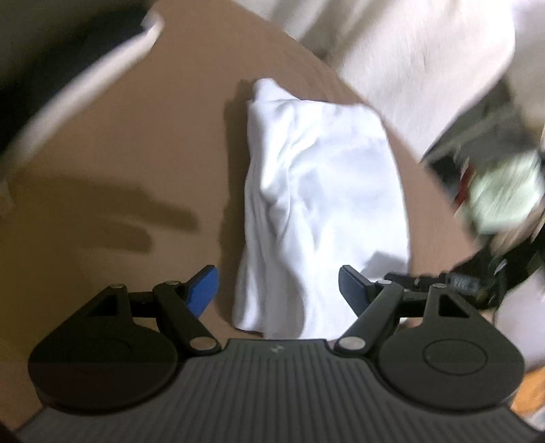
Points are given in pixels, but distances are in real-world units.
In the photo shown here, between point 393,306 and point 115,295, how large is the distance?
103mm

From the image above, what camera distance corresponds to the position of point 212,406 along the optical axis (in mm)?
41

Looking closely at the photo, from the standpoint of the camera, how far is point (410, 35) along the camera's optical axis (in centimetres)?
48.6

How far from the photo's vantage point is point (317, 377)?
1.90 inches

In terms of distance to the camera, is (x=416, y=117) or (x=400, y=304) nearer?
(x=400, y=304)

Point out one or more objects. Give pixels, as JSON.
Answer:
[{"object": "white cloth", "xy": [316, 198]}]

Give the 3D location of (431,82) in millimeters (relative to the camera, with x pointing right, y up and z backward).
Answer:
(453, 395, -570)

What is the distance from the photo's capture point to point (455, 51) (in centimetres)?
49.4

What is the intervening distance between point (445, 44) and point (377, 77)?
262mm

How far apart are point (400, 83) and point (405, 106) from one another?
0.230 feet

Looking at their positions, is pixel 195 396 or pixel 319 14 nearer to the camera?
pixel 195 396

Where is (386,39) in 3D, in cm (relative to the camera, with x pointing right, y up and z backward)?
(28.6, 46.1, -49.9)

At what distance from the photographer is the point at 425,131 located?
0.663 meters

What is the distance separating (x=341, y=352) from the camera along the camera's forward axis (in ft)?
0.194

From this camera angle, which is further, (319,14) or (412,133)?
(412,133)

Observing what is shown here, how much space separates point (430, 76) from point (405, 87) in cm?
9.7

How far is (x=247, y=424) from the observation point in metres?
0.038

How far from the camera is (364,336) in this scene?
65mm
